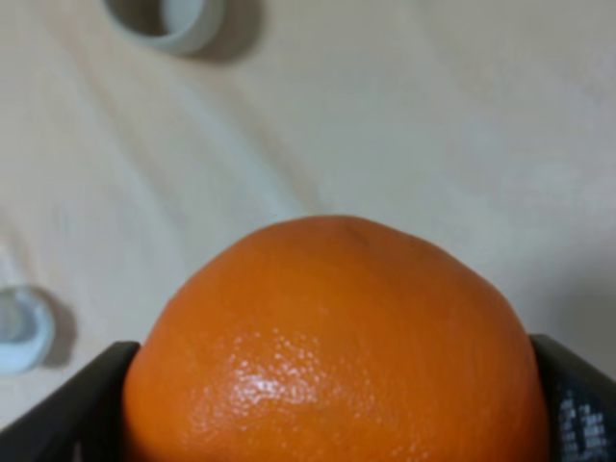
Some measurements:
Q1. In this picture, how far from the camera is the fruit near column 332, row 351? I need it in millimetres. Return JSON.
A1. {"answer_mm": 79}

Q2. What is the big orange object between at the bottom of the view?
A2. The big orange object is between the dark gripper fingers.

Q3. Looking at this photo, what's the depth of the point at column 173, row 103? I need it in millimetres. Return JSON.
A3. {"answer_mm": 322}

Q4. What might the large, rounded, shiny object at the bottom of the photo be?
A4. An orange-coloured fruit, perhaps an orange.

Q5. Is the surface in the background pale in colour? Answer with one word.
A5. Yes

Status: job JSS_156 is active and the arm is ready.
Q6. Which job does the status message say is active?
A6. The active job is JSS_156.

